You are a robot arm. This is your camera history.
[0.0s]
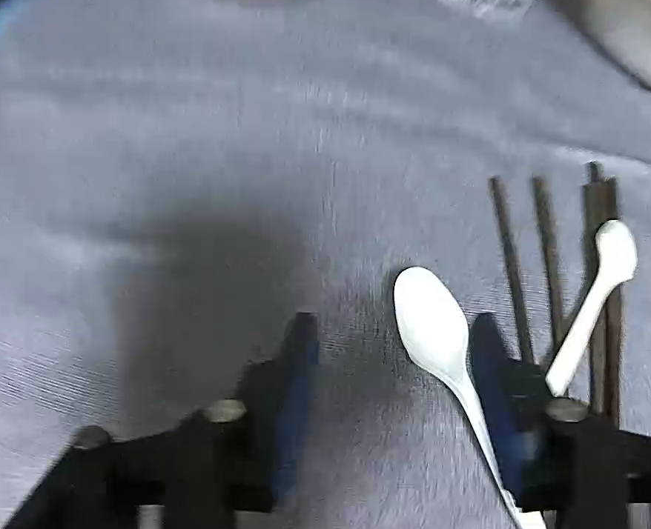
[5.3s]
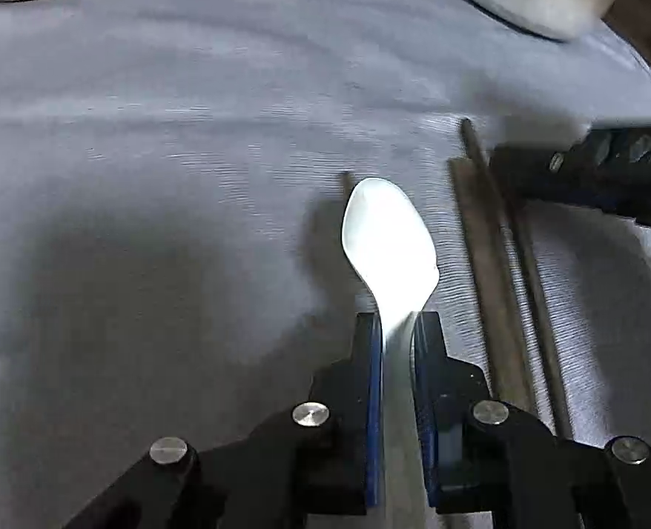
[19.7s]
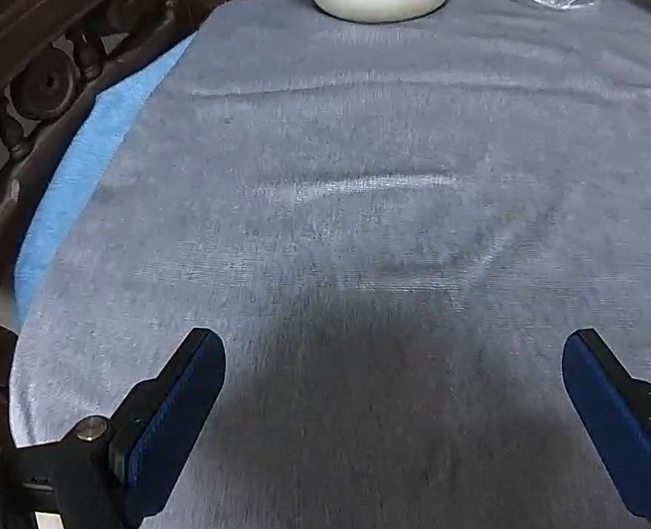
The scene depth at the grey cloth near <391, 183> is 26 cm.
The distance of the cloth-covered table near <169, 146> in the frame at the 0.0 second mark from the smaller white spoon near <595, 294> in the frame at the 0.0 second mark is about 24 cm.
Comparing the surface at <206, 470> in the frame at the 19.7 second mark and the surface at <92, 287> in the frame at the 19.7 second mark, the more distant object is the surface at <92, 287> in the frame at the 19.7 second mark.
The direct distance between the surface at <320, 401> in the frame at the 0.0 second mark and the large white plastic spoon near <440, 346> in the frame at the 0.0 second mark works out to 6 cm.
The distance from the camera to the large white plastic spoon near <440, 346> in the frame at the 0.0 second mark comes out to 19 cm.
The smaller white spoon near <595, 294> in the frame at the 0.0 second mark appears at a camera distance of 21 cm.
